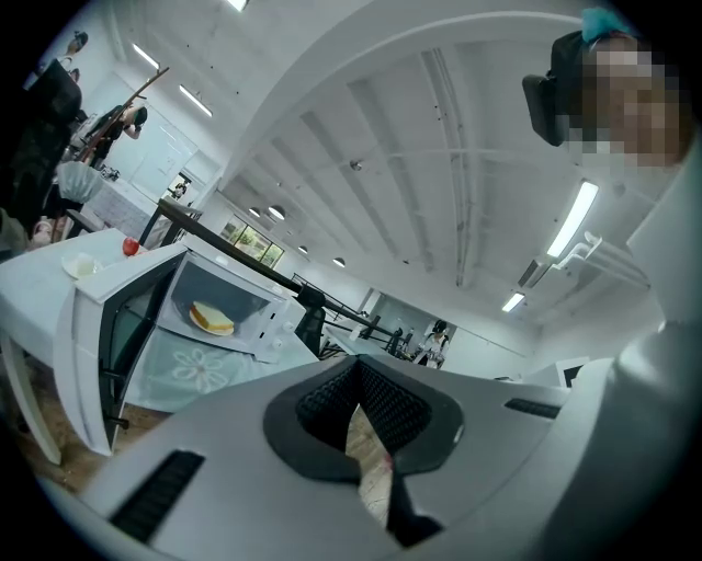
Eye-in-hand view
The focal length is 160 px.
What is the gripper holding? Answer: The gripper doesn't appear to be holding anything.
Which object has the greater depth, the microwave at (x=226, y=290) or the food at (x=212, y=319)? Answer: microwave
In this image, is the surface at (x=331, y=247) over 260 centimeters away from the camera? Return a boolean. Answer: true
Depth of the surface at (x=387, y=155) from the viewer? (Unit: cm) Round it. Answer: 232
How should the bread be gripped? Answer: Grip it gently by its sides so the soft bread isn't crushed.
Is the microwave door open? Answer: Yes, it's open.
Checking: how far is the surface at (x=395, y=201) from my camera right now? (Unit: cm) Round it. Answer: 328
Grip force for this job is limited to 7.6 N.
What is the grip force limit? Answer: 7.6 N
